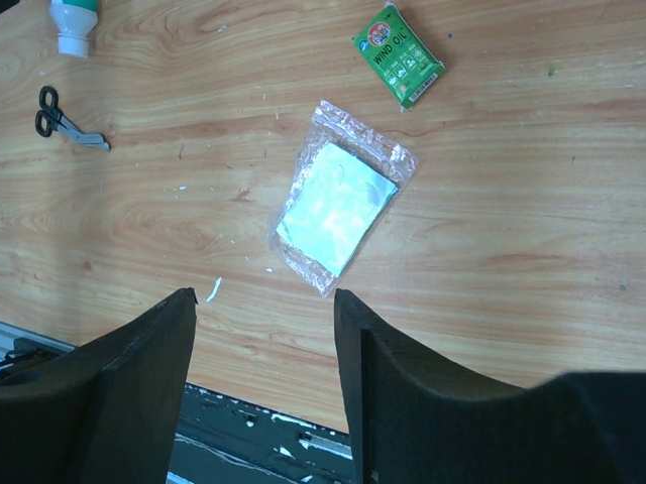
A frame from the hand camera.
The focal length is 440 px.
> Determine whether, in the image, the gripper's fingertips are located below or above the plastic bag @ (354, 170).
below
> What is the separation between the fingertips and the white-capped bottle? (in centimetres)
43.1 cm
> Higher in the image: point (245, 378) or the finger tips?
the finger tips
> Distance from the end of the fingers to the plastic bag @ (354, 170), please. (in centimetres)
20.2 cm
